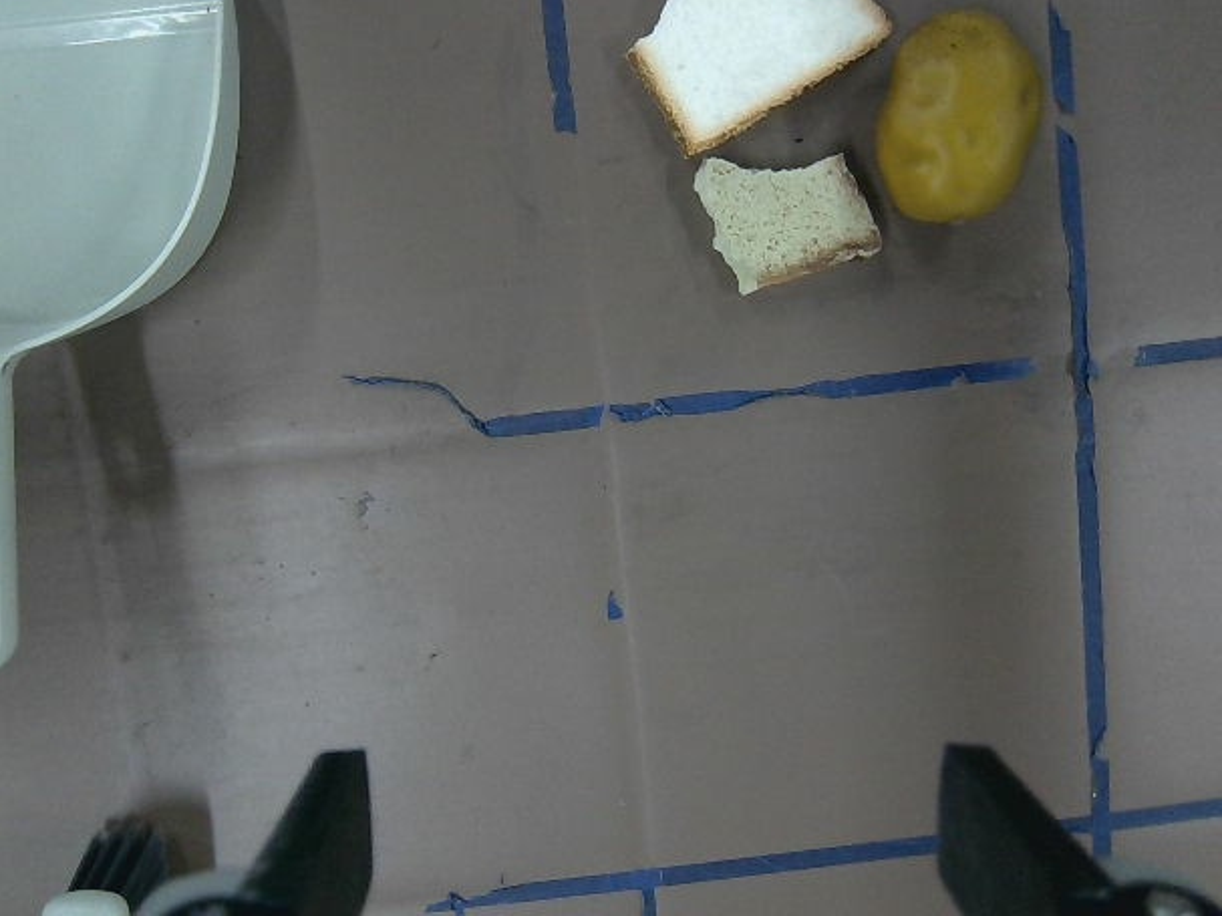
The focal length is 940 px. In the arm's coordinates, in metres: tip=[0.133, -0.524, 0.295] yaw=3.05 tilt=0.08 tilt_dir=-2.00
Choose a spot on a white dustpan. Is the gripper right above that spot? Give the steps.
White dustpan: pixel (83, 99)
Spot straight below the gripper: (593, 528)
Gap right in the image ≈ -0.232 m
Gap up in the image ≈ 0.208 m
Image right, in the arm's axes = (cos(yaw), sin(yaw)) = (cos(3.05), sin(3.05)) = (-0.996, 0.091)
Image up, in the arm's axes = (-sin(yaw), cos(yaw)) = (-0.091, -0.996)
Move = gap right · image right + gap up · image up = -0.232 · (-0.996, 0.091) + 0.208 · (-0.091, -0.996) = (0.212, -0.228) m
Target = tip + move = (0.133, -0.524) + (0.212, -0.228) = (0.345, -0.752) m
Distance to move = √(0.212² + (-0.228)²) = 0.311 m
Lined up (within 0.02 m)? 0.311 ≥ 0.02, so no
